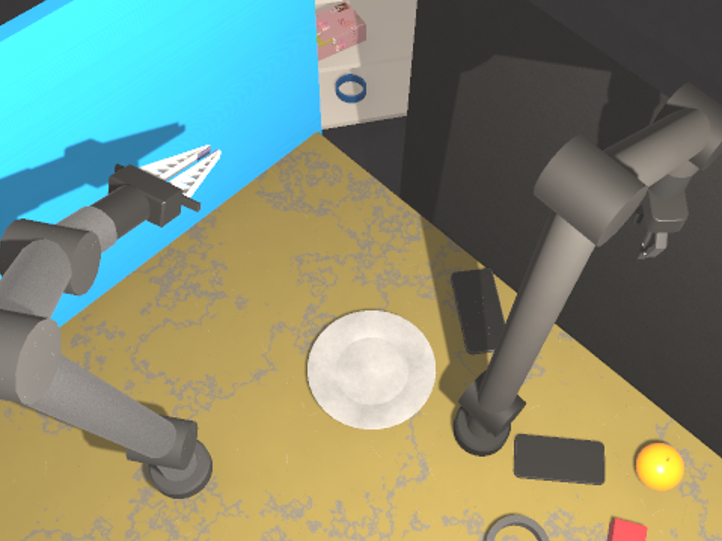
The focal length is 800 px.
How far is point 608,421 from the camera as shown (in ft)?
4.201

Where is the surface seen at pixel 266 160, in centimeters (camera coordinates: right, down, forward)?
(-17.1, -20.0, 149.4)

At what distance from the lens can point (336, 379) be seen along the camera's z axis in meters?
1.311

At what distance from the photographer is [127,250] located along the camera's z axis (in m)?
1.359

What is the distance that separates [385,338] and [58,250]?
63.8 cm

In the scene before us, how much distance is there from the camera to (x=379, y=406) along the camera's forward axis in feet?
4.223

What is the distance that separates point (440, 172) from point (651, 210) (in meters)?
0.958

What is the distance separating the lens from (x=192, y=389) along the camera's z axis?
1.306 m

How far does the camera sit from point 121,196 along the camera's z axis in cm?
93.3

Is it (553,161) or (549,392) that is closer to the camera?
(553,161)

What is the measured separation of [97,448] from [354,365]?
1.344ft

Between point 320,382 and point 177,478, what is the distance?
25.9 cm

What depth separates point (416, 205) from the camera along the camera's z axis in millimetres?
2110

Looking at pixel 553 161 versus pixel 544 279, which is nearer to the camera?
pixel 553 161

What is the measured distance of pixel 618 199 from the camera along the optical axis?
653 millimetres

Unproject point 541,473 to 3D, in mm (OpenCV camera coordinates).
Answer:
(283, 319, 1230)
